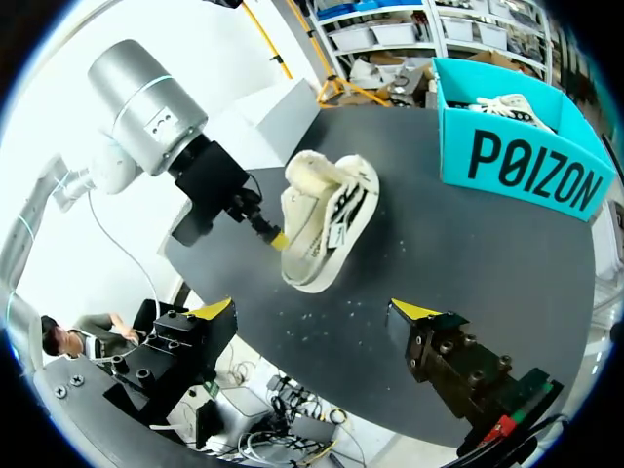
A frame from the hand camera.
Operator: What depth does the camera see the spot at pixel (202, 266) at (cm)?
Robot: 47.2 cm
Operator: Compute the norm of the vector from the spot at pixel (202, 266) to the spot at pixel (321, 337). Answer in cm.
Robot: 36.2 cm
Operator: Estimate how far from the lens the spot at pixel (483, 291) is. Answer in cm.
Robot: 20.8 cm
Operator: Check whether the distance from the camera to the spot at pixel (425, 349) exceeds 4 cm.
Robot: Yep
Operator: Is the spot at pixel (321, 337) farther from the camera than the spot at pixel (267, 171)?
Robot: Nope
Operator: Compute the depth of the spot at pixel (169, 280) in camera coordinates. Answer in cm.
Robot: 140.5 cm
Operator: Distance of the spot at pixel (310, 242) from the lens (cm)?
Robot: 30.6 cm
